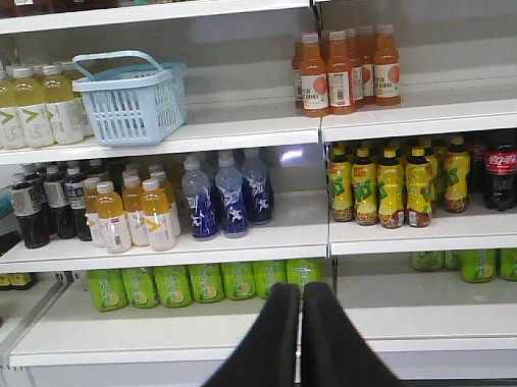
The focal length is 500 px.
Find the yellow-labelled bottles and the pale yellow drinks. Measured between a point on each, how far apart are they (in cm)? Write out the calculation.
Yellow-labelled bottles: pixel (392, 184), depth ≈ 126.2 cm
Pale yellow drinks: pixel (27, 113), depth ≈ 118.8 cm
Offset across the image ≈ 88.5 cm
Depth offset = 126.2 - 118.8 = 7.4 cm
Distance = √(offset across the image² + depth offset²) = √(88.5² + 7.4²) = 88.8 cm
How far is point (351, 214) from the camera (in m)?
1.369
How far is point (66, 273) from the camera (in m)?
1.739
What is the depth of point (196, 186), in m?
1.301
